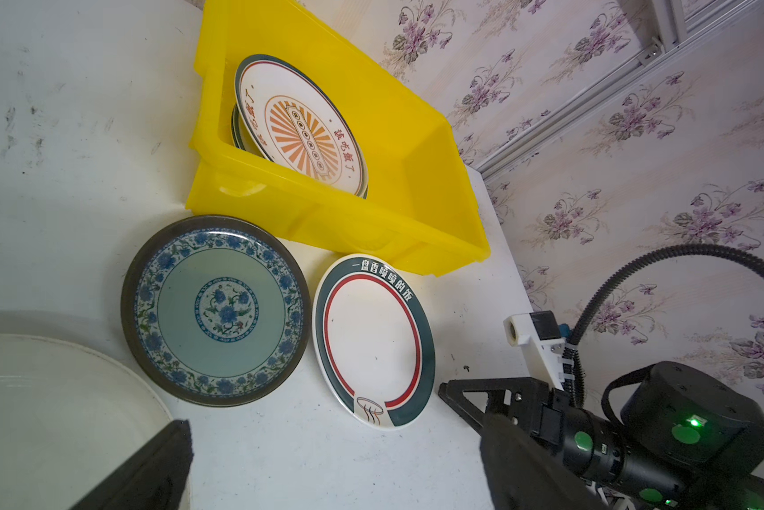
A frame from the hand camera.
The teal floral plate seen at (216, 303) lies roughly 189 millimetres from the fingertips.
